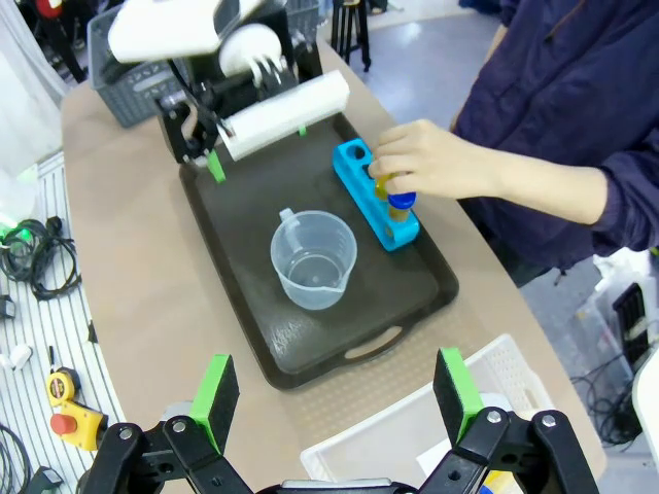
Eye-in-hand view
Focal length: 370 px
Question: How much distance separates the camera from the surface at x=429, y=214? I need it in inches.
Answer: 22.1

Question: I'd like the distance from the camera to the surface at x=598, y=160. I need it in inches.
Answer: 15.7

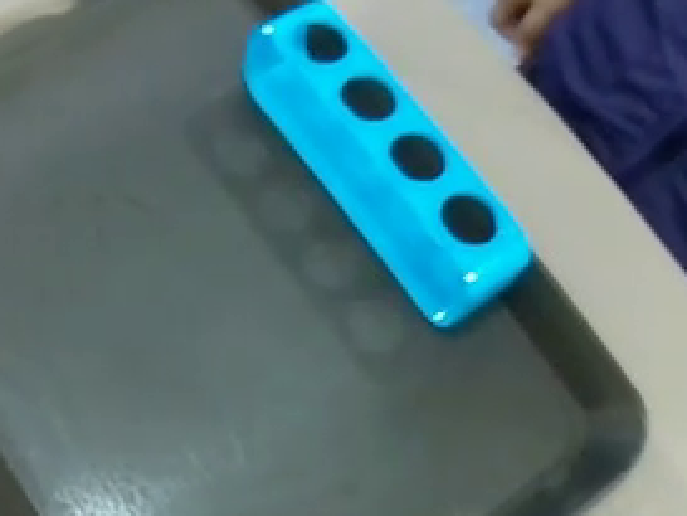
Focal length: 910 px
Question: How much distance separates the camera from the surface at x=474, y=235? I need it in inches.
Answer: 16.9

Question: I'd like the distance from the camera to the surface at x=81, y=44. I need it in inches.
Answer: 19.3

